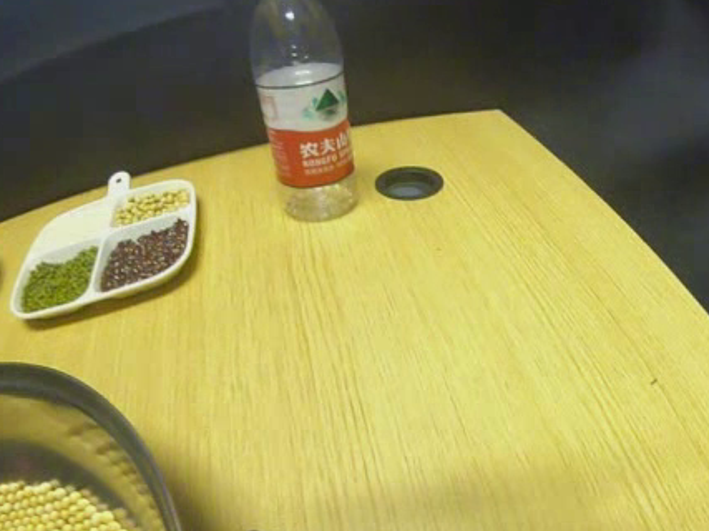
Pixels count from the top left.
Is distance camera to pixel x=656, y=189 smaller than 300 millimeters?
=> no
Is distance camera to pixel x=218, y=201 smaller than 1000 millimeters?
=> yes
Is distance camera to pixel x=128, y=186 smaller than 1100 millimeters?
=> yes
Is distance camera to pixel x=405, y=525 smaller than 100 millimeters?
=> no
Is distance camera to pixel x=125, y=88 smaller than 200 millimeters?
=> no
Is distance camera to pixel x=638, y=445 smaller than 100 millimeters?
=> no
